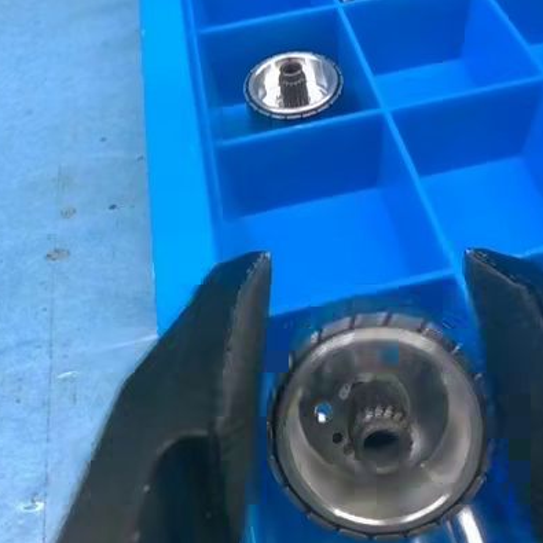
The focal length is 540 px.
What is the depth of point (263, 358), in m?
0.10
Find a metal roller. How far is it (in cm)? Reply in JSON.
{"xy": [377, 425], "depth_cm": 8.7}
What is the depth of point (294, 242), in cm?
17.3
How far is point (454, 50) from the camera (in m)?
0.21
